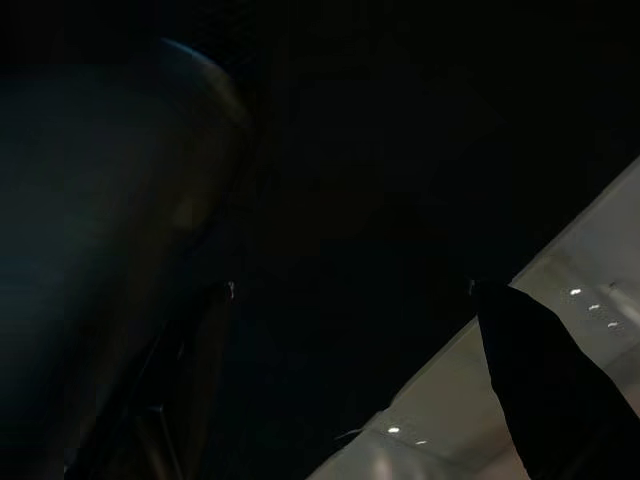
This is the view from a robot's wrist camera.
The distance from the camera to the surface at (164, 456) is 68 millimetres.
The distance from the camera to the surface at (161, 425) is 68 millimetres.
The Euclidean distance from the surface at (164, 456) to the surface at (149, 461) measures 3 millimetres.
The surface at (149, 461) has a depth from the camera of 68 millimetres.
